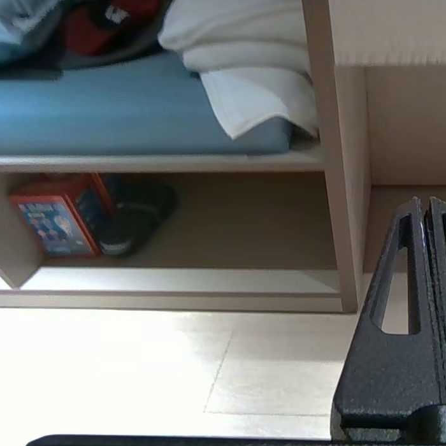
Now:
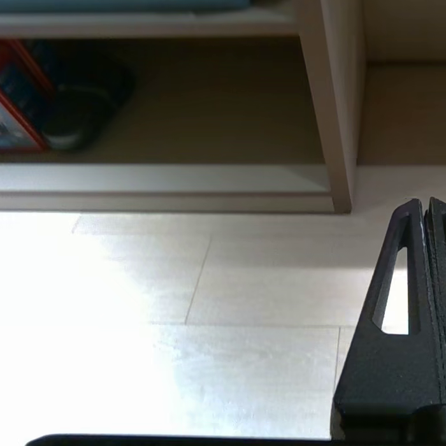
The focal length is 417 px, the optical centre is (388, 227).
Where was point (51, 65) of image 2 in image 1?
[115, 188]
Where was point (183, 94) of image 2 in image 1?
[217, 211]
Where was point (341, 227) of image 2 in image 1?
[348, 325]
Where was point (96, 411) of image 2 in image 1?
out of view
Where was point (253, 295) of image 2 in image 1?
[268, 386]
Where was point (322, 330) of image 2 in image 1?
[329, 419]
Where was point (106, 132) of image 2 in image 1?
[150, 241]
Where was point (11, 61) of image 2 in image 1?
[88, 186]
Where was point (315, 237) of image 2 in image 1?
[325, 334]
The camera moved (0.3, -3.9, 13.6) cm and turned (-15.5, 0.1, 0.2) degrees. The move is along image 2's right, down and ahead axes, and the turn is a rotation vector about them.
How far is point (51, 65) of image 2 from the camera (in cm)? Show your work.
Same point in image 1: (115, 188)
Lens distortion: too large to triangulate
Depth ≈ 90.2 cm
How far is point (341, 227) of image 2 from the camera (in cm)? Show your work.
Same point in image 1: (348, 325)
Lens distortion: small
With the camera's turn undone = (348, 325) rotated by (15.5, -0.1, -0.2) degrees = (348, 211)
Disparity in y = 211 - 227 = -16 px
Pixels from centre = 211 - 227 = -16 px
Depth = (focal length × move down - pixels from centre × move ahead) / disparity = (417 × (-3.9) - (-16) × 13.6) / (-16) = (-1626.3 - (-217.6)) / (-16) = -1408.7 / (-16) = 88.0 cm
